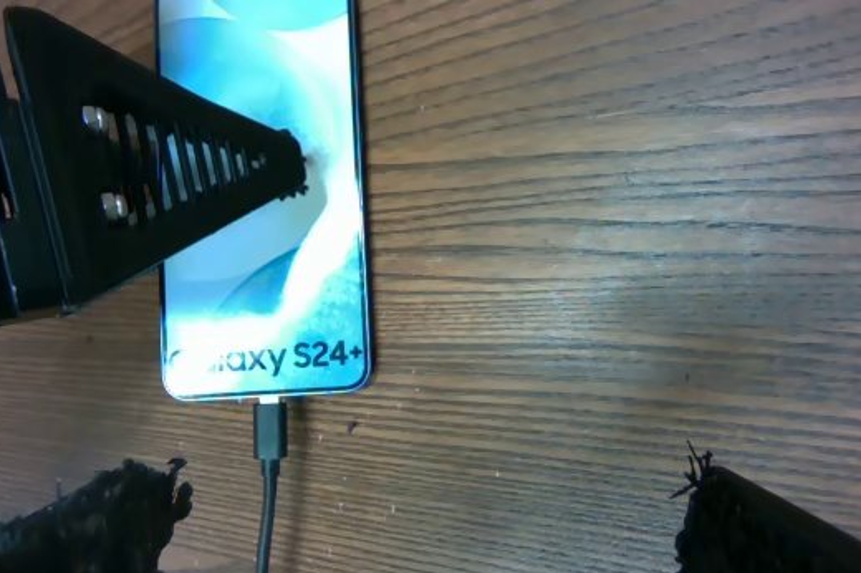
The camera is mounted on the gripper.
Q: Would the hand remain short of the connector located at (x=270, y=433) following a 3.8 cm forward move along its axis?
A: Yep
Q: gripper to the connector located at (x=270, y=433): go left or go right?
A: Left
